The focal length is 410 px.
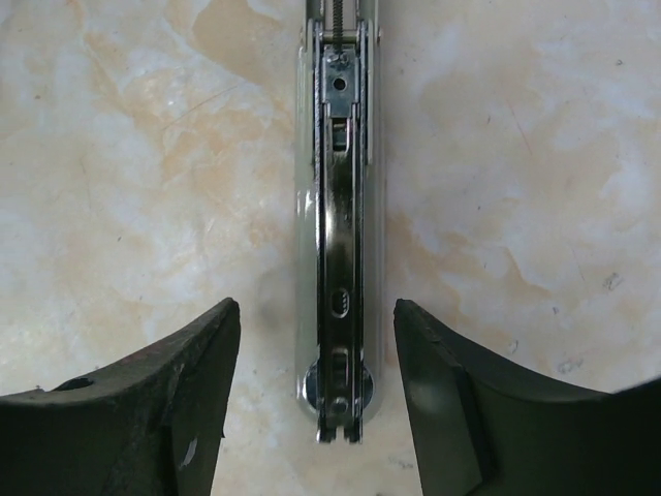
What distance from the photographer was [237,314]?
0.459ft

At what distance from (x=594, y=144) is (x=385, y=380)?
0.406 ft

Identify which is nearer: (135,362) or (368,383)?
(135,362)

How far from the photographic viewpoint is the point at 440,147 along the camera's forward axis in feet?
0.508

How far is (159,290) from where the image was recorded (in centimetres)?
16.7

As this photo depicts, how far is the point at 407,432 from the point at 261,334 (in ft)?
0.247

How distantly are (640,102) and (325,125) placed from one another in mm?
120

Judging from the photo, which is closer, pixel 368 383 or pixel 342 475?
pixel 368 383

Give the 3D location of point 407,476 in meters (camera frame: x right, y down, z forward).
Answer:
(0.034, 0.099, 0.176)

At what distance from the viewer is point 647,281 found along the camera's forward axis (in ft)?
0.523

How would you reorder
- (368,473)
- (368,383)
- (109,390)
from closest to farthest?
1. (109,390)
2. (368,383)
3. (368,473)

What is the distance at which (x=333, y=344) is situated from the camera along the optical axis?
0.139 m

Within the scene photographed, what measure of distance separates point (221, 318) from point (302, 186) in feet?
0.209

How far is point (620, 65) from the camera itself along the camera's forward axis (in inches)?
5.83

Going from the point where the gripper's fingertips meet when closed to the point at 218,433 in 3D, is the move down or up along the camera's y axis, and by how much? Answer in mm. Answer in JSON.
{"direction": "down", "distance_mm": 32}

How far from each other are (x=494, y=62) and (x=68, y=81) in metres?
0.163

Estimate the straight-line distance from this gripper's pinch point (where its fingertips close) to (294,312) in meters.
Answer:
0.021

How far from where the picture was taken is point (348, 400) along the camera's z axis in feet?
0.460

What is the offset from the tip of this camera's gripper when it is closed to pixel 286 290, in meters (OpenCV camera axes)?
(-0.014, -0.004, 0.016)

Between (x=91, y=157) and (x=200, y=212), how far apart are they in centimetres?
4.9

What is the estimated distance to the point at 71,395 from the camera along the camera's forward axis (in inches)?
2.50

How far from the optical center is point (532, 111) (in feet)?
0.497

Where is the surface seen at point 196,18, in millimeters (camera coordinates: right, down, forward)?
(-50, -88, 151)

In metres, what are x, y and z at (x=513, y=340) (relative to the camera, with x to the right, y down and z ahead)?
(0.075, 0.036, 0.165)

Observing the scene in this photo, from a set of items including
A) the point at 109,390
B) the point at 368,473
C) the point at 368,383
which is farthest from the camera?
the point at 368,473

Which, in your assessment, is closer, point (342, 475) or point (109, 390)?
point (109, 390)

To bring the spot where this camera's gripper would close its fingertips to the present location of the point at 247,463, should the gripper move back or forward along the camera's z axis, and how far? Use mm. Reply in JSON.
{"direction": "forward", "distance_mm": 28}
